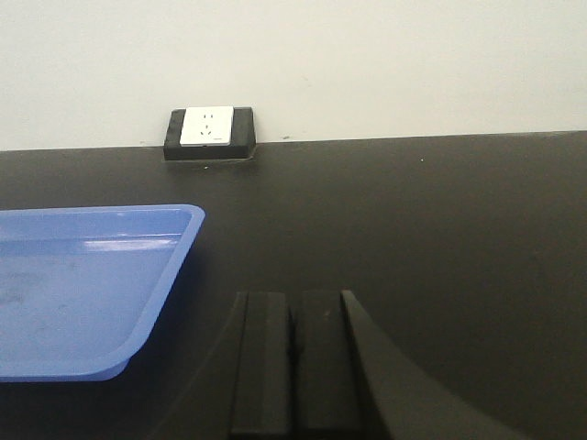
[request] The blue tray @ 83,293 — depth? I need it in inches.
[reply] 16.9
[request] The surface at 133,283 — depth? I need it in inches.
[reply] 17.5
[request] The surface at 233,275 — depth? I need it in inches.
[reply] 17.7
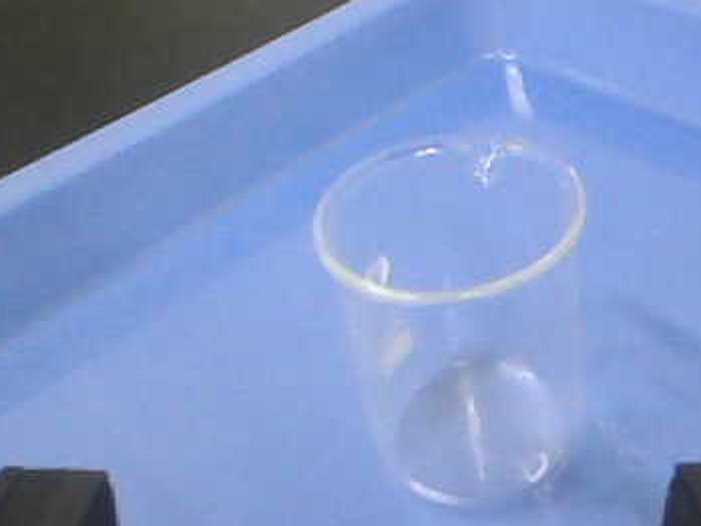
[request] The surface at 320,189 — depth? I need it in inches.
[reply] 11.2
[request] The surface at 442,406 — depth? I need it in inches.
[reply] 7.9
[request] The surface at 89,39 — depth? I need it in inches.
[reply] 15.0
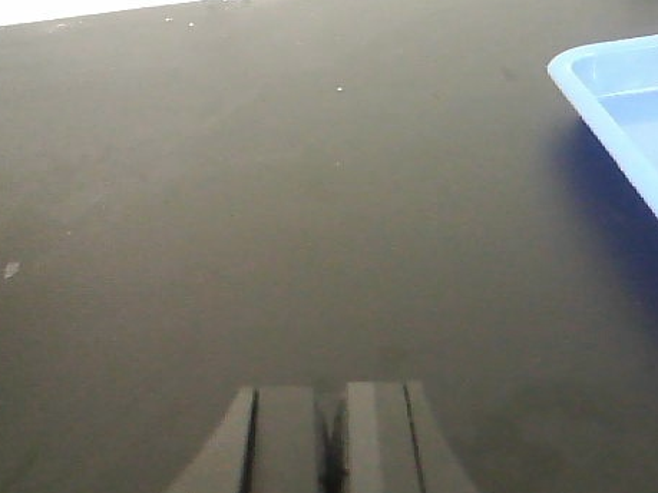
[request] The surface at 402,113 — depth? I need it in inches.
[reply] 19.0
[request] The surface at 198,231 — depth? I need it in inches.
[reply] 15.5
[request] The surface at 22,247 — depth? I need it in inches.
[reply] 15.8
